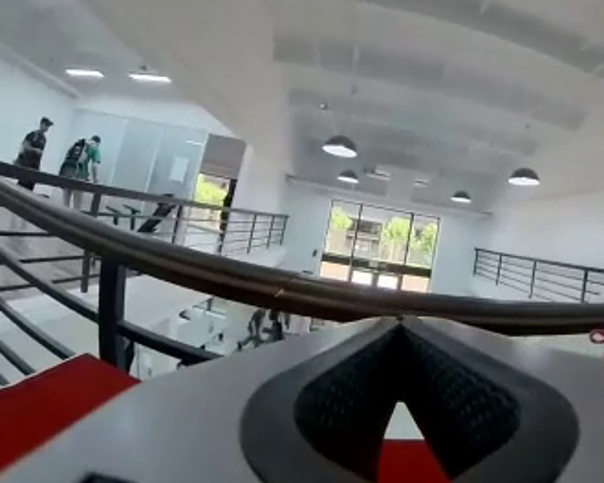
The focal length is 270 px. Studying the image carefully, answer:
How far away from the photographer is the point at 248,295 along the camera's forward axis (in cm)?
60.5

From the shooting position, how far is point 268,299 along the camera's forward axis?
0.597 metres

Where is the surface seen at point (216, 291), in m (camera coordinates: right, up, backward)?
(-0.181, -0.108, -0.621)

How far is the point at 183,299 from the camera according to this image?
3678 millimetres

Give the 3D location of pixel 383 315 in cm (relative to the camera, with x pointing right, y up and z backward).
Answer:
(15.8, -15.6, -55.2)

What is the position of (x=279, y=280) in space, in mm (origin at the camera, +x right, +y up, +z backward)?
(-48, -81, -599)

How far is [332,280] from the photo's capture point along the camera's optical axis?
1.954ft

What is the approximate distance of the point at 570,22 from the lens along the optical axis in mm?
1378

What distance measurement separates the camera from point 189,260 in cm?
63.2

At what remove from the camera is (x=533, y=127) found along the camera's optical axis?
317.9cm

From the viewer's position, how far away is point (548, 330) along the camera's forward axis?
0.486 m

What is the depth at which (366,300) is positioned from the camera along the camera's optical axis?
1.839ft
